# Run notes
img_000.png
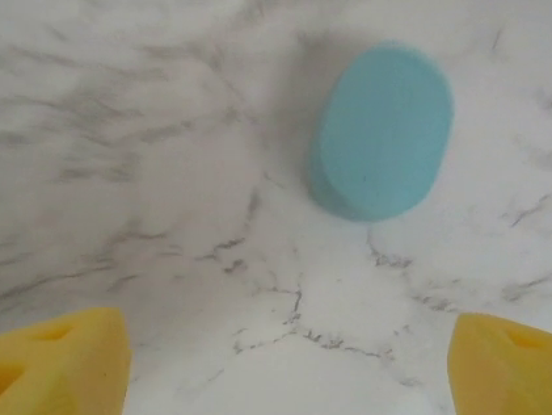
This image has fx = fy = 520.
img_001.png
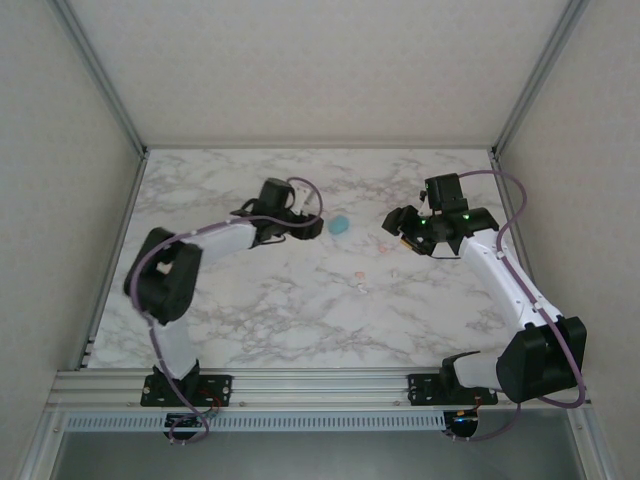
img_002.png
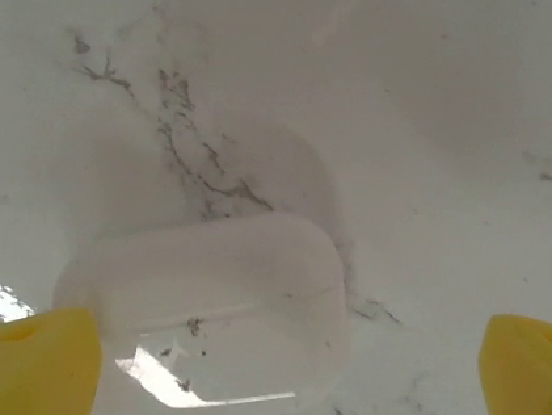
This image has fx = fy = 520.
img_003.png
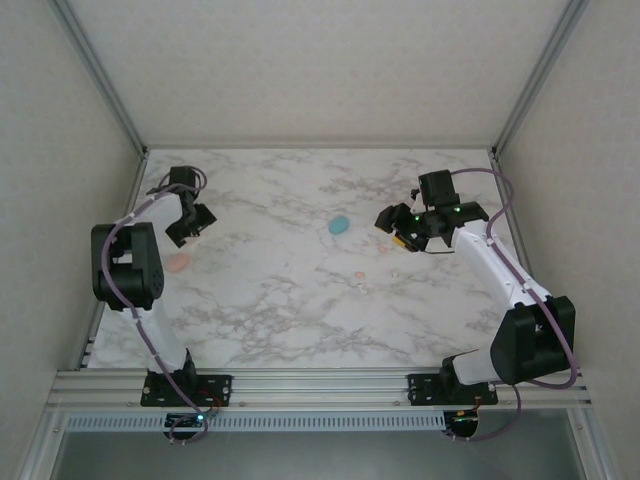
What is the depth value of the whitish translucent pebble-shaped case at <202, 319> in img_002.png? 0.101 metres.
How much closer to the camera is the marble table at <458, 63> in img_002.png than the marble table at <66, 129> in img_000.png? 0.051 metres.
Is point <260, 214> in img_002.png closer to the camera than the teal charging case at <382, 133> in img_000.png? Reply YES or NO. YES.
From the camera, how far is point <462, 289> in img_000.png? 0.183 metres.
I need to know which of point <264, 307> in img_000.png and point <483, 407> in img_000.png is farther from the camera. Point <264, 307> in img_000.png.
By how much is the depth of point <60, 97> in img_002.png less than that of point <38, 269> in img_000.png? 0.045 metres.
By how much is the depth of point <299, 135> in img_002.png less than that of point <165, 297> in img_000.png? 0.046 metres.
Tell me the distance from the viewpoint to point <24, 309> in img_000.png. 0.149 metres.
